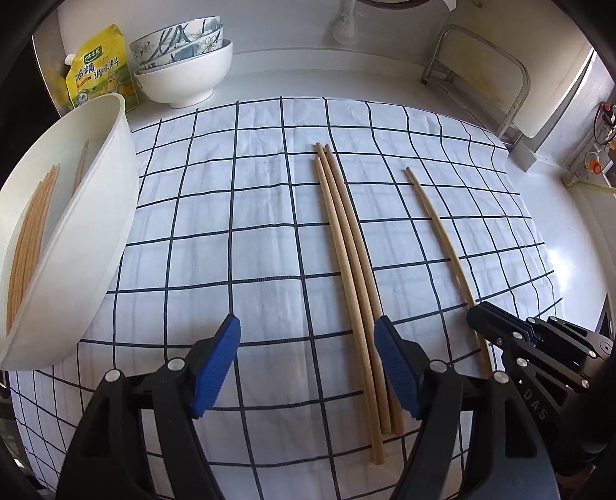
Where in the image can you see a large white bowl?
(89,230)

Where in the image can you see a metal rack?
[485,80]

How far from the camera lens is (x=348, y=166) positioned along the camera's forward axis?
0.20 m

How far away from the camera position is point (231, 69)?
279 mm

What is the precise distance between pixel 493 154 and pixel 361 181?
0.23 meters

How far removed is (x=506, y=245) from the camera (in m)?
0.18

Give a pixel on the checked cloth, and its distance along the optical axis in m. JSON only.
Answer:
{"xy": [250, 230], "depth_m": 0.162}

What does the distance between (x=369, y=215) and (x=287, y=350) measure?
115 mm

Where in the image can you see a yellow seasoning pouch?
(98, 69)

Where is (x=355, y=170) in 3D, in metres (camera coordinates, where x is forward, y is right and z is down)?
(0.198, 0.043, -0.078)

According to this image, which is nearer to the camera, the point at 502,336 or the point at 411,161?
the point at 502,336

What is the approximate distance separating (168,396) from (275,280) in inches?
3.92

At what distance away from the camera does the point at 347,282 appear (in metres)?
0.15

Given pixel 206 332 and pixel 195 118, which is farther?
pixel 195 118

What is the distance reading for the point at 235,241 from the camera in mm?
158

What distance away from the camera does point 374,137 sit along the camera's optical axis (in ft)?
0.72

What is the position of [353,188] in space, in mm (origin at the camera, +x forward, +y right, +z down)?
(188, 38, -58)

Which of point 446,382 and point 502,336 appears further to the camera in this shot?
point 502,336

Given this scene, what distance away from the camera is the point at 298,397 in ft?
0.39

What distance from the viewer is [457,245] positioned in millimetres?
174

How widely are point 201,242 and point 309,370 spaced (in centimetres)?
11.2
